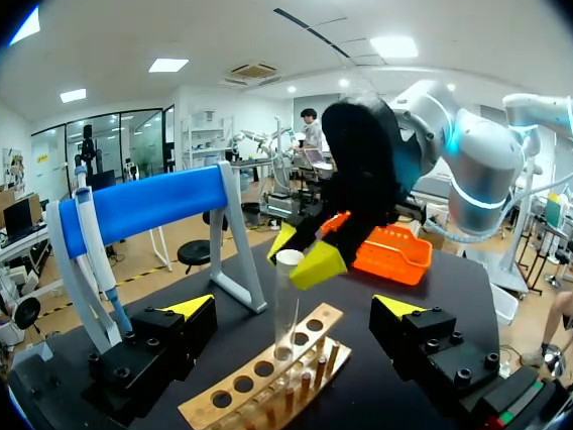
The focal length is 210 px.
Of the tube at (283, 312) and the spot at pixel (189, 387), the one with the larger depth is the spot at pixel (189, 387).
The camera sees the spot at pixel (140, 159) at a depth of 180 inches.
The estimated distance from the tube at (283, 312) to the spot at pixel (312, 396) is 6 inches.
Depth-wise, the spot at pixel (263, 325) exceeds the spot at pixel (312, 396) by 6 inches.
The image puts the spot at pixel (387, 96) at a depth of 163 inches.
